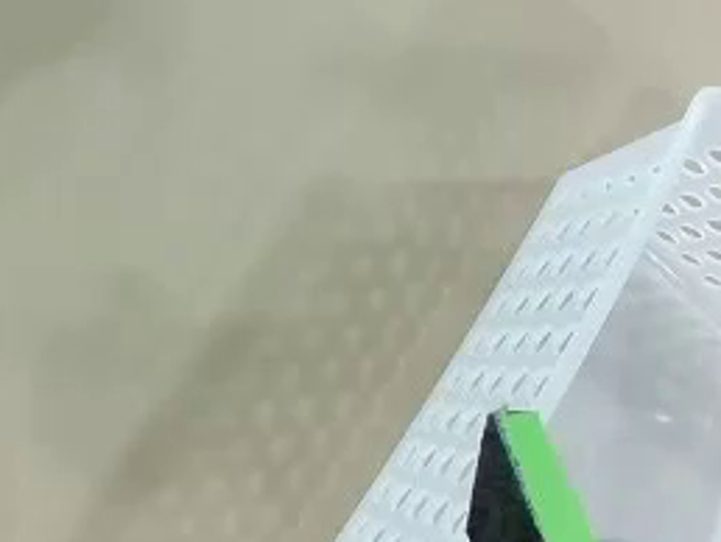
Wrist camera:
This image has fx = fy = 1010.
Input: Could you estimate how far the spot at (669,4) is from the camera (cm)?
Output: 32.4
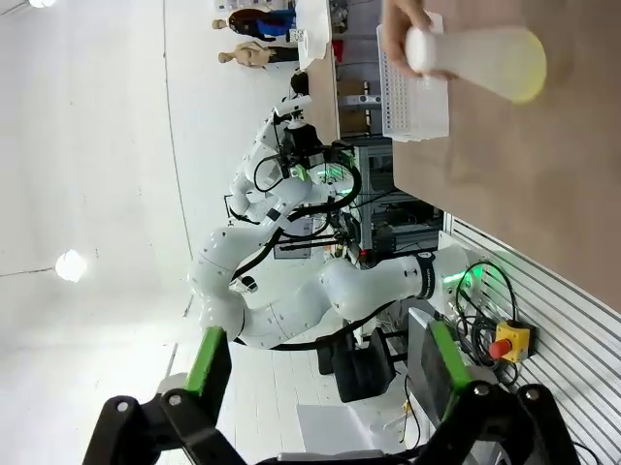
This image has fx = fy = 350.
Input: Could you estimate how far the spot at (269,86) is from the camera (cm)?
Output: 380.4
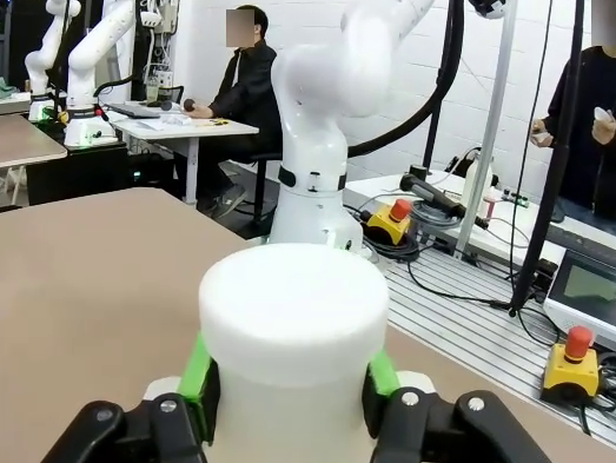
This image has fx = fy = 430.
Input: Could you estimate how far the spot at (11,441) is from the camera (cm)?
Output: 20.9
